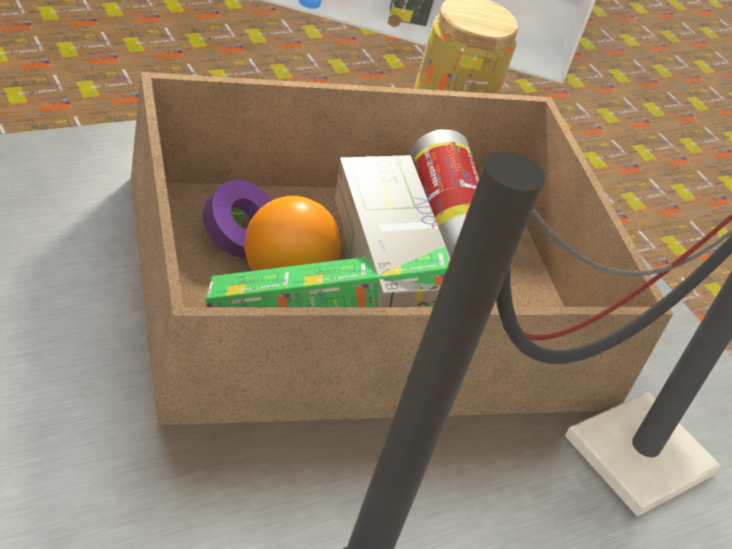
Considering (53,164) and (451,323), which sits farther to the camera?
(53,164)

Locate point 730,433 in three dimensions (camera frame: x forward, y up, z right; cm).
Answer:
(99.1, -14.0, 32.2)

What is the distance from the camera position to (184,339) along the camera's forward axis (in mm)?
801

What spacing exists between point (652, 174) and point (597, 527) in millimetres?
2014

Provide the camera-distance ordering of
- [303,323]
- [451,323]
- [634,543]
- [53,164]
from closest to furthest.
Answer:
[451,323] < [303,323] < [634,543] < [53,164]

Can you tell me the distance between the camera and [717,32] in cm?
343.7

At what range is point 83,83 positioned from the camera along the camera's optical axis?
253.7cm

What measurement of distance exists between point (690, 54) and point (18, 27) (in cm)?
188.2

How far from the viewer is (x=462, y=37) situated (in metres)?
1.108

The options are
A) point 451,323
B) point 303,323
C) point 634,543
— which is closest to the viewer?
point 451,323

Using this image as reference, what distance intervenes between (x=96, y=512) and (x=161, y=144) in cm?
37.9

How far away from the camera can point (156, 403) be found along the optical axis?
34.25 inches

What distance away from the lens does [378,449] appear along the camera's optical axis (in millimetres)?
891

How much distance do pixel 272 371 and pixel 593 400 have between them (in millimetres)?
292

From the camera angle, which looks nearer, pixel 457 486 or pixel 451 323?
pixel 451 323

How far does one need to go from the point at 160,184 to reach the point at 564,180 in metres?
0.395

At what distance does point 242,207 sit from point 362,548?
40.5cm

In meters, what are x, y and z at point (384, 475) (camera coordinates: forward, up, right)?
(0.676, -0.121, 0.011)

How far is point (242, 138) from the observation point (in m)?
1.054

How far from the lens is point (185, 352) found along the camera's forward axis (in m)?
0.811

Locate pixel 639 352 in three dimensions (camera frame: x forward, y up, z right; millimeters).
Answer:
(930, -65, 226)

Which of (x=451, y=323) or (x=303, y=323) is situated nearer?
(x=451, y=323)

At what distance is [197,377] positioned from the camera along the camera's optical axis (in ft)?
2.732
